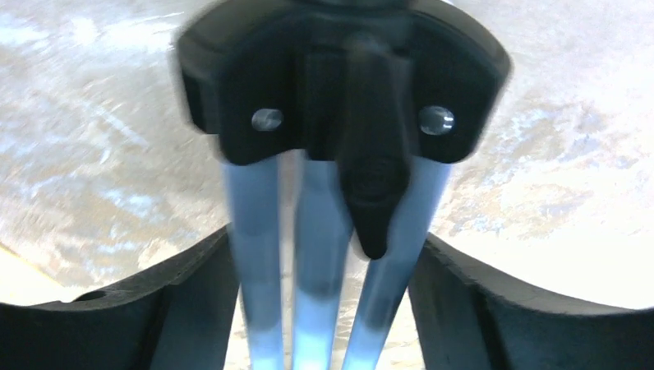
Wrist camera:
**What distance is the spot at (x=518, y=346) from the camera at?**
Close to 6.0 cm.

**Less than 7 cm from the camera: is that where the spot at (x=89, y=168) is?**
no

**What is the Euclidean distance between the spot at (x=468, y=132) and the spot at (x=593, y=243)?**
Looks like 19.0 cm.

